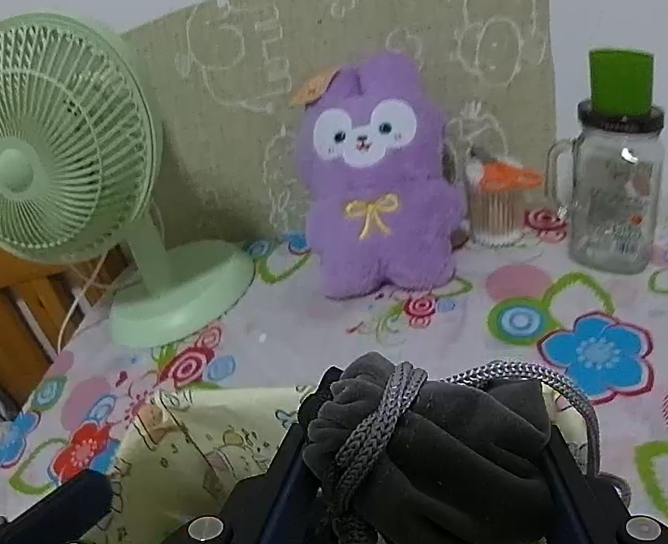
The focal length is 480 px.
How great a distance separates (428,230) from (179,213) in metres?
0.34

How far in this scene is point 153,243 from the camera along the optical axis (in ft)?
1.51

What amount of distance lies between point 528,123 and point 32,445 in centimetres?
57.3

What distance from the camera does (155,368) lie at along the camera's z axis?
0.41m

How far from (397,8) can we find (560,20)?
158mm

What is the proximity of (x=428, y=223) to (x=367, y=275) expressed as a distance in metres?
0.07

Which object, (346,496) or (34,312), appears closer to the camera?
(346,496)

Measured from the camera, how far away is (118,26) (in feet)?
1.49

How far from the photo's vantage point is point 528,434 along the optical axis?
3.61 inches

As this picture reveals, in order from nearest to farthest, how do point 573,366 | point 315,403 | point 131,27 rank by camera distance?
point 315,403 < point 573,366 < point 131,27

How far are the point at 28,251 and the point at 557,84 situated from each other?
20.30 inches

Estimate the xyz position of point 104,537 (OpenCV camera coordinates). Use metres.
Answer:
(-0.102, 0.105, 0.161)

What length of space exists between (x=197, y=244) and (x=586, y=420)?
477 mm

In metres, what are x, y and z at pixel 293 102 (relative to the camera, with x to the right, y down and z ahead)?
(-0.044, -0.164, 0.446)

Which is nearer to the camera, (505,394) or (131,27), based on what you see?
(505,394)

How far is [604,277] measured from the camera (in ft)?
1.17

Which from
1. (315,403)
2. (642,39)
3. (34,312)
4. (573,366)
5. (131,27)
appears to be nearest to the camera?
(315,403)

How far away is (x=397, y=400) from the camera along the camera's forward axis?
0.319 ft

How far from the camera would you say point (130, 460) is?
0.627 feet

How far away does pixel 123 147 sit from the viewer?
318 mm

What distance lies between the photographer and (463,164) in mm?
450

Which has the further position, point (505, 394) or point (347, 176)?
point (347, 176)

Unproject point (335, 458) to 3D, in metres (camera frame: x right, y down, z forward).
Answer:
(-0.001, 0.039, 0.095)
